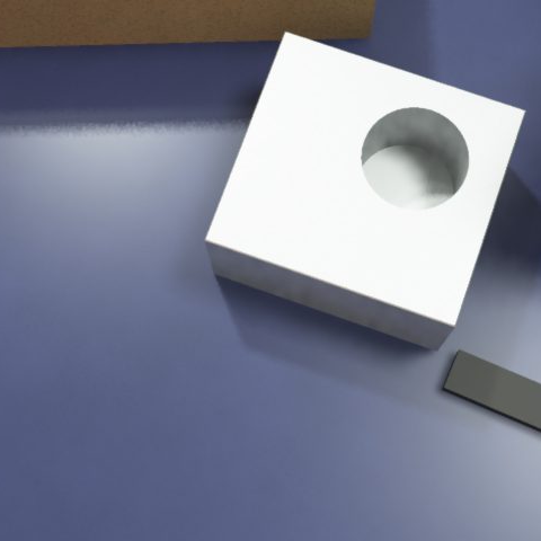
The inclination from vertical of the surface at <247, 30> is 0°.
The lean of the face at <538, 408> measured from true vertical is 90°.
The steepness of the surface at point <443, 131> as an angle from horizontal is 90°.
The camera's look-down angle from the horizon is 77°.
